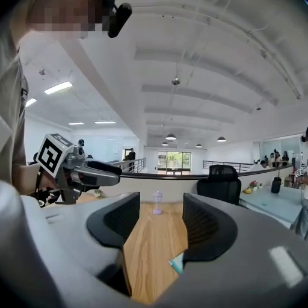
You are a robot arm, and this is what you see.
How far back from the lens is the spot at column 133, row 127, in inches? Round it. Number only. 130
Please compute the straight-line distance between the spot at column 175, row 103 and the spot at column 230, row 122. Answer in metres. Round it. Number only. 3.61
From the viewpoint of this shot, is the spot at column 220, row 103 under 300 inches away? Yep
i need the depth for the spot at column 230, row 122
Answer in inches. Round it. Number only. 164
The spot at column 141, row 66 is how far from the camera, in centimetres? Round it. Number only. 197
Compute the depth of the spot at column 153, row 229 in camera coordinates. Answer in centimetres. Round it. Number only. 50
